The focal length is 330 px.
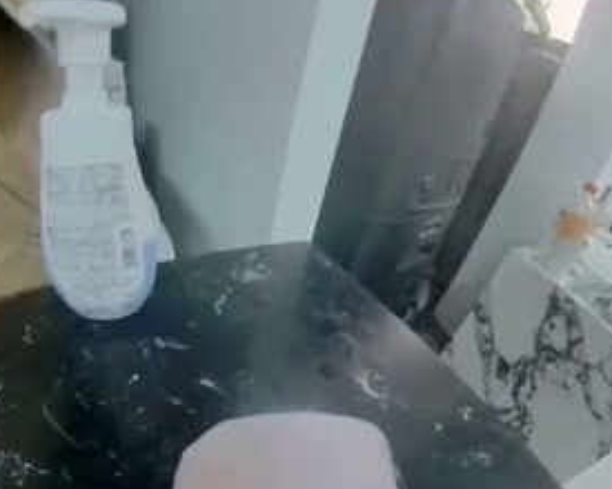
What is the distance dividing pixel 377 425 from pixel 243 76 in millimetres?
642

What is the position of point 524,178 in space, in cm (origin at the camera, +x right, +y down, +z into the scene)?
(69.5, -24.9, 103.9)

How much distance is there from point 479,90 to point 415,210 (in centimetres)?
35.4

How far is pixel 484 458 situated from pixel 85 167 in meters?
0.276

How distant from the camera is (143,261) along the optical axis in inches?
7.59

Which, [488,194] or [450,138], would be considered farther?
[488,194]

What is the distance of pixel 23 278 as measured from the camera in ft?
0.660

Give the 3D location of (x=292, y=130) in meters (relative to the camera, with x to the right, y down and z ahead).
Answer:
(-0.019, -0.178, 0.538)

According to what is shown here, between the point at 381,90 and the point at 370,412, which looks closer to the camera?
the point at 370,412

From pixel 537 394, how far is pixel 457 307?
0.612 m

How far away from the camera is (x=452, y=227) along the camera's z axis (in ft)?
4.264

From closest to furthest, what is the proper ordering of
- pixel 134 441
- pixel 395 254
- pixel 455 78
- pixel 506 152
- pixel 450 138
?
pixel 134 441 < pixel 455 78 < pixel 450 138 < pixel 395 254 < pixel 506 152

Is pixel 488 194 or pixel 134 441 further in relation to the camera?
pixel 488 194

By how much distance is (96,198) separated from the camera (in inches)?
6.43

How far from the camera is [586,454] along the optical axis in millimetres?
508

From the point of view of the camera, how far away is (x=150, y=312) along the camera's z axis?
21.2cm

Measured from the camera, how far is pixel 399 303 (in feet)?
3.524

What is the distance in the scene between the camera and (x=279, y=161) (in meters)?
0.574

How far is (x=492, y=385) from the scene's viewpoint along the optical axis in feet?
2.344

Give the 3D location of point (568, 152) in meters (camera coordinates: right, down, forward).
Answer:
(0.778, -0.329, 0.925)

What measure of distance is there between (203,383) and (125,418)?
0.155 feet

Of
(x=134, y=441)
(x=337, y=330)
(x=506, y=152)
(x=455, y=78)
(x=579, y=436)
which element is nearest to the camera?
(x=134, y=441)
